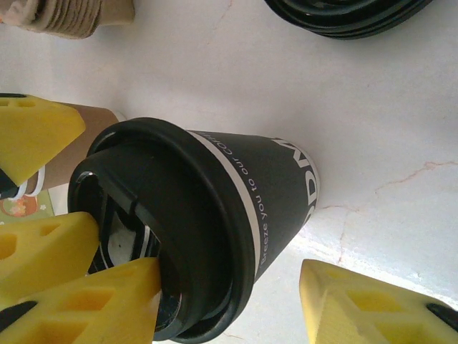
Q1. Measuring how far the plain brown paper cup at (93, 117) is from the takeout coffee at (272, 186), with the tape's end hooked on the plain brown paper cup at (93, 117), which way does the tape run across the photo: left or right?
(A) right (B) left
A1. (A)

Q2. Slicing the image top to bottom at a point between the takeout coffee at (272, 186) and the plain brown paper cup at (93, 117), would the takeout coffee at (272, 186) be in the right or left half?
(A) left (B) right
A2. (B)

